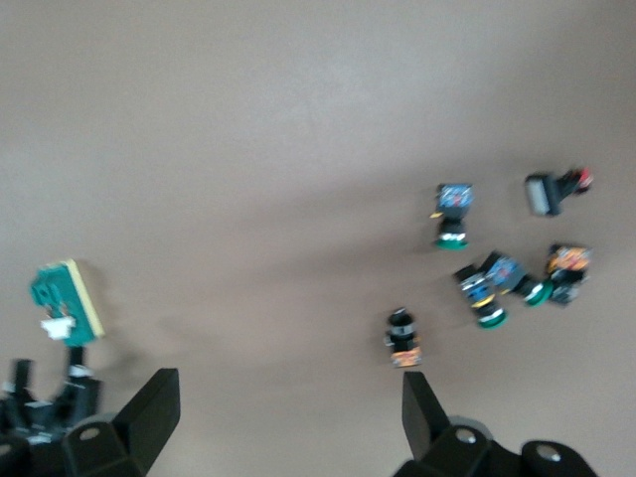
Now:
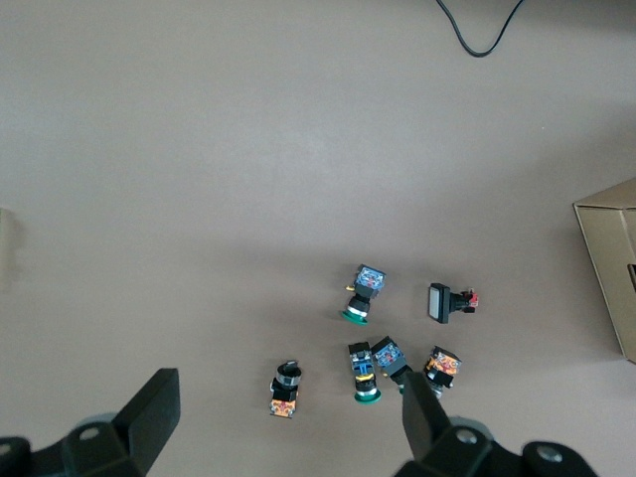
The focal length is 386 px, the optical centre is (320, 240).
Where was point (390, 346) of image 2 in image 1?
[501, 260]
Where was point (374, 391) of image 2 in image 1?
[498, 312]
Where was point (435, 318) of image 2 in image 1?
[543, 213]
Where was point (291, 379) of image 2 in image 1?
[404, 328]
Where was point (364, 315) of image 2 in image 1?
[461, 237]
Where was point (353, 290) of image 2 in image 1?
[439, 216]
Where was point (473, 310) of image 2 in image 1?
[587, 189]
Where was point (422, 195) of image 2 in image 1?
[484, 79]
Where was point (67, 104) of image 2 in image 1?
[85, 138]
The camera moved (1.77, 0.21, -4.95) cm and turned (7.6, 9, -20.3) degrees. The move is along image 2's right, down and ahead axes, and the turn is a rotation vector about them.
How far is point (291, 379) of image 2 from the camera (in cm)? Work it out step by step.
Match in image 1: (404, 328)
Lens distortion: small
Corrected for the turn = (404, 328) rotated by (-7.6, -9, 20.3) degrees = (300, 395)
Parallax in y = 395 − 379 = 16 px
Pixels from centre = 395 − 240 = 155 px
Depth = (focal length × move down − pixels from centre × move ahead) / parallax = (386 × 0.21 − 155 × (-4.95)) / 16 = (81.06 − (-767.25)) / 16 = 848.31 / 16 = 53.0 cm
